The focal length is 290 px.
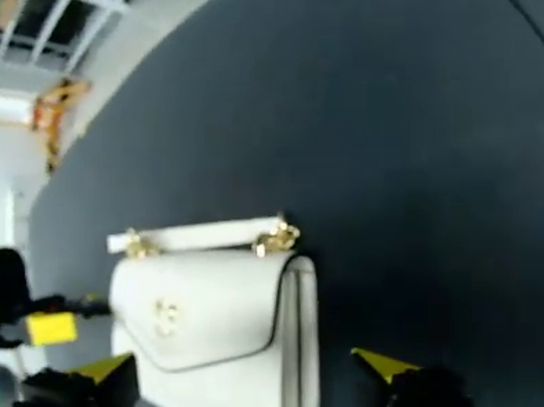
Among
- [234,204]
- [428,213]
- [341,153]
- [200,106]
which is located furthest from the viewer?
[200,106]

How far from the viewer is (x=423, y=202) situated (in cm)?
16.7

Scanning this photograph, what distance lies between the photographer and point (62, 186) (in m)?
0.509

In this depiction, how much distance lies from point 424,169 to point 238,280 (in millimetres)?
136

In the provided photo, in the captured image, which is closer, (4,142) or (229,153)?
(229,153)

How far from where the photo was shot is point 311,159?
21.2cm

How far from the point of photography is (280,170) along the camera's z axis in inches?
8.86

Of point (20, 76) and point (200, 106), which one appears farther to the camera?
point (20, 76)

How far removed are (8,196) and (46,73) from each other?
1.562 metres

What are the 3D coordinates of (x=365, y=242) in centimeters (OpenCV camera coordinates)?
(6.1, 2.4, 18.5)

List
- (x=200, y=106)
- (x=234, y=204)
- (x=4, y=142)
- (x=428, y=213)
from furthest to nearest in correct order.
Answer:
(x=4, y=142) > (x=200, y=106) > (x=234, y=204) > (x=428, y=213)

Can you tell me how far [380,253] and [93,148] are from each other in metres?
0.463

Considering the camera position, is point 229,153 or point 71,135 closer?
point 229,153

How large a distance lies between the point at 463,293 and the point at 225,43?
0.984ft

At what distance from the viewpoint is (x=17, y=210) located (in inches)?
72.95

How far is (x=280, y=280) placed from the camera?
0.161 meters

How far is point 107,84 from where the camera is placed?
207.6 centimetres

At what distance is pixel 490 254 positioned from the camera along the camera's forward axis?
0.456 feet

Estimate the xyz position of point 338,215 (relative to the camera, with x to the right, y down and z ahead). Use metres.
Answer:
(0.046, 0.008, 0.197)

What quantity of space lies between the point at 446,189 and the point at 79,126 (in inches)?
118.24

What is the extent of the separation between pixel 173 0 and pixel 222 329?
2312 millimetres

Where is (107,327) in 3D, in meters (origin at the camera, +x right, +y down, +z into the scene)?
(-0.250, 0.184, 0.365)

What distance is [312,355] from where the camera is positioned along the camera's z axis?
0.181 metres
